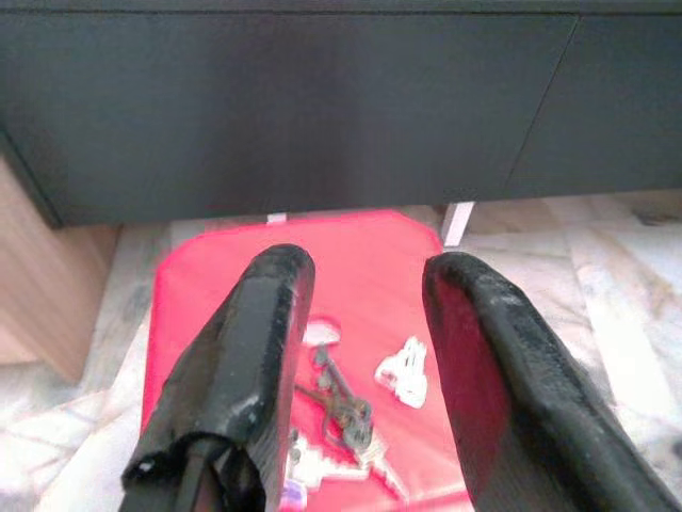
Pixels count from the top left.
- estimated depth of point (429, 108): 0.634 meters
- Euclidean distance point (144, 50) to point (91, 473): 0.629 meters
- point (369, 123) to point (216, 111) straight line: 0.219 meters
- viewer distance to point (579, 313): 0.925 meters
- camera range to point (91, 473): 0.671 meters
